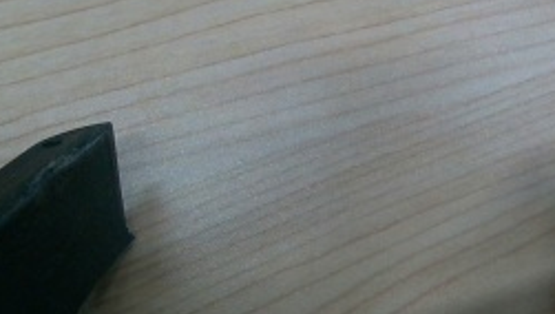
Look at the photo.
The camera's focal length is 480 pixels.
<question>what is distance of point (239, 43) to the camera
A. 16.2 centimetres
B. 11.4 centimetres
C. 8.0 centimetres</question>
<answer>B. 11.4 centimetres</answer>
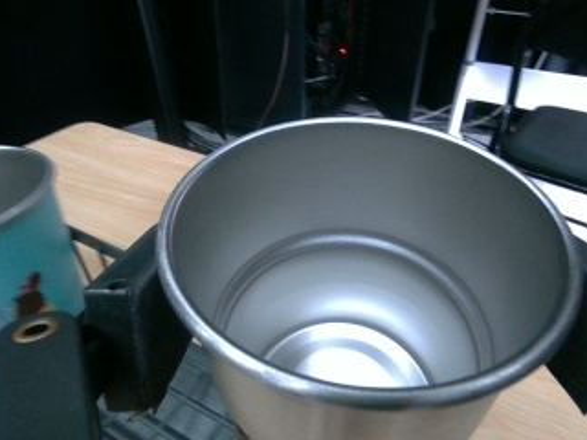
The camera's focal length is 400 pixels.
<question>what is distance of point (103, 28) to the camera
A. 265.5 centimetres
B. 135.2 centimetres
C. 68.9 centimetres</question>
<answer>B. 135.2 centimetres</answer>
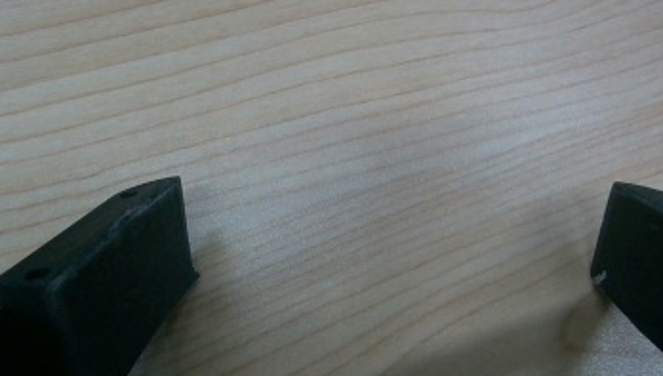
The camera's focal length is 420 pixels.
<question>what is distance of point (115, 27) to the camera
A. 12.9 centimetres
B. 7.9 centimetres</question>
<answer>A. 12.9 centimetres</answer>
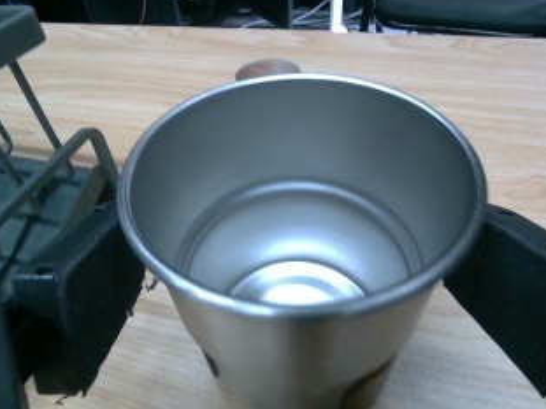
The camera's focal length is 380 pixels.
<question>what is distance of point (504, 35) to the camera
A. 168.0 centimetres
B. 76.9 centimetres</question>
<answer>B. 76.9 centimetres</answer>
